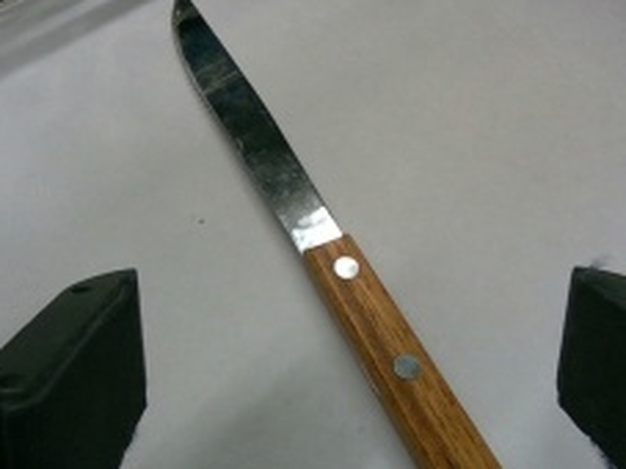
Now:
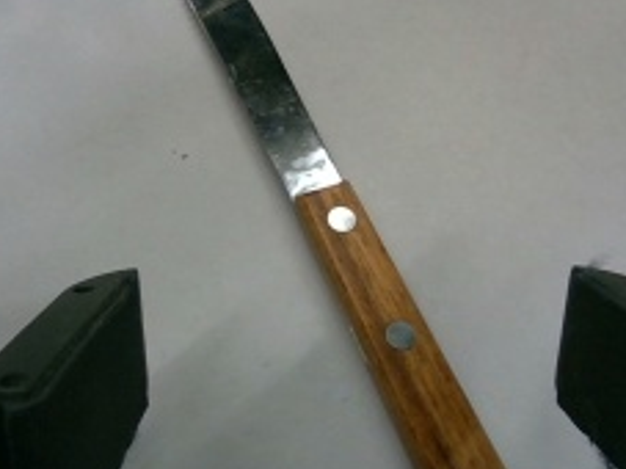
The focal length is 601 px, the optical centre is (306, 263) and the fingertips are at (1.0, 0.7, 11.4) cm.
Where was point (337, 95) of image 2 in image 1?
[333, 160]
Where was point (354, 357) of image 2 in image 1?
[365, 388]
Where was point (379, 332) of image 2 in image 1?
[387, 365]
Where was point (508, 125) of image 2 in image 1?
[486, 178]
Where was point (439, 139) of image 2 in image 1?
[426, 193]
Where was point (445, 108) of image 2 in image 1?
[429, 166]
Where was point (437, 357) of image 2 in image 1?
[440, 384]
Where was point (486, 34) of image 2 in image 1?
[459, 101]
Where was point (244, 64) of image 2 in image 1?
[249, 138]
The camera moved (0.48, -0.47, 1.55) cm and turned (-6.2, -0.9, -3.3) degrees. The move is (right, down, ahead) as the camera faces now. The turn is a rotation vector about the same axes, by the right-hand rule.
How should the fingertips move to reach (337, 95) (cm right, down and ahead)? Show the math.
Match in image 1: (333, 160)
Lens distortion: small
With the camera's turn undone = (333, 160) rotated by (6.2, 0.9, 3.3) degrees = (351, 93)
Shift in x = 351 - 337 = 14 px
Pixels from centre = 351 - 306 = 45 px
Depth = (focal length × move right - pixels from centre × move ahead) / shift = (601 × 0.48 - 45 × 1.55) / 14 = (288.48 - 69.75) / 14 = 218.73 / 14 = 15.6 cm
Right of the camera = (x - centre x) × depth / focal length = (337 - 306) × 15.6 / 601 = 0.8 cm
Down from the camera = (y - centre y) × depth / focal length = (95 - 263) × 15.6 / 601 = -4.4 cm
Offset = (right, down, depth) - fingertips = (0.8, -4.4, 15.6) - (1.0, 0.7, 11.4) = (-0.2, -5.1, 4.2) cm
Between the fingers? no
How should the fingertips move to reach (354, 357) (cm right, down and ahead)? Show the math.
Match in image 1: (365, 388)
Lens distortion: small
With the camera's turn undone = (365, 388) rotated by (6.2, 0.9, 3.3) degrees = (368, 325)
Shift in y = 325 - 357 = -32 px
Pixels from centre = 325 - 263 = 62 px
Depth = (focal length × move down - pixels from centre × move ahead) / shift = (601 × (-0.47) - 62 × 1.55) / (-32) = (-282.47 - 96.1) / (-32) = -378.57 / (-32) = 11.8 cm
Right of the camera = (x - centre x) × depth / focal length = (354 - 306) × 11.8 / 601 = 0.9 cm
Down from the camera = (y - centre y) × depth / focal length = (357 - 263) × 11.8 / 601 = 1.8 cm
Offset = (right, down, depth) - fingertips = (0.9, 1.8, 11.8) - (1.0, 0.7, 11.4) = (-0.1, 1.1, 0.4) cm
Between the fingers? maybe
